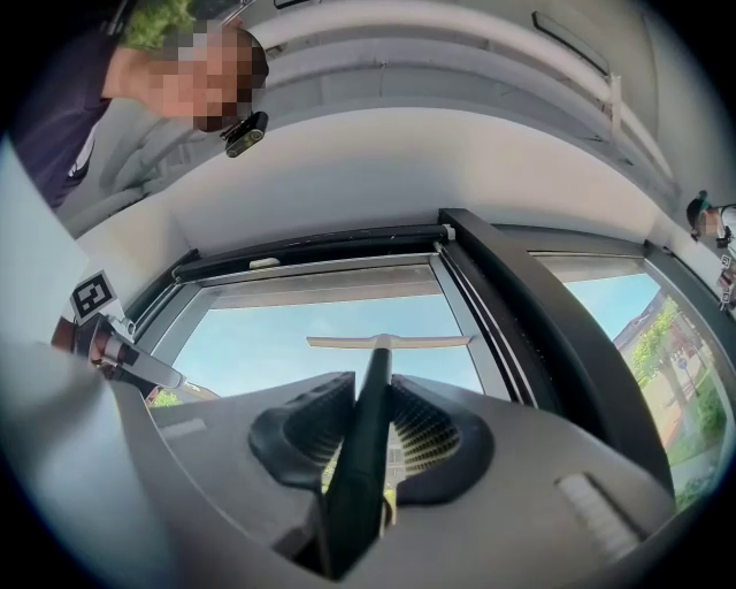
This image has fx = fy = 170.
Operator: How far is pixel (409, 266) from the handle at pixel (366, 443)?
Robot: About 380 millimetres apart.
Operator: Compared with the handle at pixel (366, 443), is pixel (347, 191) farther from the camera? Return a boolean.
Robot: True
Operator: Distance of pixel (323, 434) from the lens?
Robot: Roughly 72 millimetres.
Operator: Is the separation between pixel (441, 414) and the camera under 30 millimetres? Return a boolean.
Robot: False
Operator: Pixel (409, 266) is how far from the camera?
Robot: It's 415 millimetres away.
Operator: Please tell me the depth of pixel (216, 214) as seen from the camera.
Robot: I'd estimate 398 millimetres.
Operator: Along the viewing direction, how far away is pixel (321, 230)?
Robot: That's 451 millimetres.
